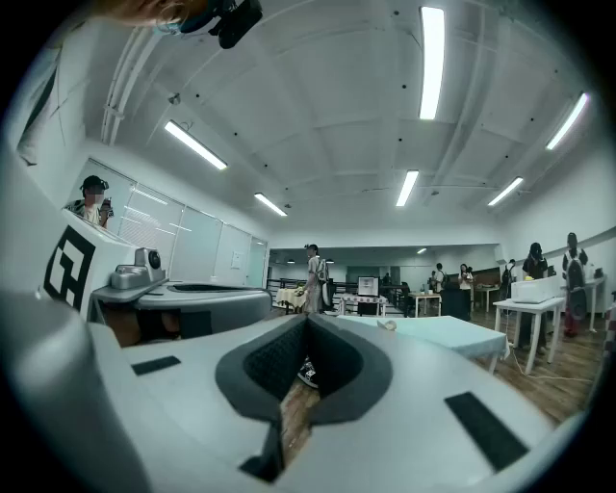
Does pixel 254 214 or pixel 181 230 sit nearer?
pixel 181 230

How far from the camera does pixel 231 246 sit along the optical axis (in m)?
3.676

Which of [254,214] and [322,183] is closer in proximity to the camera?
[322,183]

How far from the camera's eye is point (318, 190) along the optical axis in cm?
411.3

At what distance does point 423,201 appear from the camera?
136.97 inches

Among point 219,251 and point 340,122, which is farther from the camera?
point 219,251

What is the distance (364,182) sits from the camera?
3.530 meters

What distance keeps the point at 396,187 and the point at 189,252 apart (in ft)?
17.519

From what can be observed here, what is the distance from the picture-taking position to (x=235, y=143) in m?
2.497

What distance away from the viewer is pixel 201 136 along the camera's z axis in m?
2.134

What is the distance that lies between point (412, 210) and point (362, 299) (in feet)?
10.303

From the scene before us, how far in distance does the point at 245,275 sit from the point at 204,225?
191.1 centimetres

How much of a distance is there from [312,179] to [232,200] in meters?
2.273

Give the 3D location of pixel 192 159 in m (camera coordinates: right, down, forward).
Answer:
(-2.562, -1.905, 2.449)

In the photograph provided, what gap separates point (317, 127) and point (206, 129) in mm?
2122

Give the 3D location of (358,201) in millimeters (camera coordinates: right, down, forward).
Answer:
(1663, -1403, 4466)

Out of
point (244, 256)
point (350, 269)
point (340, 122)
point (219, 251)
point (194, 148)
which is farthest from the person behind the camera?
point (350, 269)

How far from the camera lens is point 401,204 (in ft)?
9.189

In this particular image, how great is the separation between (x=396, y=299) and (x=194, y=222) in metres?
6.568

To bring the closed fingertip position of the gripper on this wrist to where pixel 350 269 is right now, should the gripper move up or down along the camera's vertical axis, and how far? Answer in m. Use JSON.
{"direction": "down", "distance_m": 1.014}

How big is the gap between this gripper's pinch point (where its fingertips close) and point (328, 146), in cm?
325.4

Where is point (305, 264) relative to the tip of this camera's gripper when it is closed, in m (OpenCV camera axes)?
(-0.060, 0.727, 5.685)

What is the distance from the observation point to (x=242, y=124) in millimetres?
2082

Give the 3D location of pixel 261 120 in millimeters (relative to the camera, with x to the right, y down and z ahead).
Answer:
(-812, -2199, 2048)

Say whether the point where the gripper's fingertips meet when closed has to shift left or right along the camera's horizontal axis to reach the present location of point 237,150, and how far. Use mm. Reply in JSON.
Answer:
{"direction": "left", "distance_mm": 1519}

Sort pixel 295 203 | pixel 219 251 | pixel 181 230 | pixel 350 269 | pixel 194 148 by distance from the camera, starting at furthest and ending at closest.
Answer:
pixel 350 269 > pixel 295 203 > pixel 219 251 > pixel 181 230 > pixel 194 148

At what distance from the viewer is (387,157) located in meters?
2.583
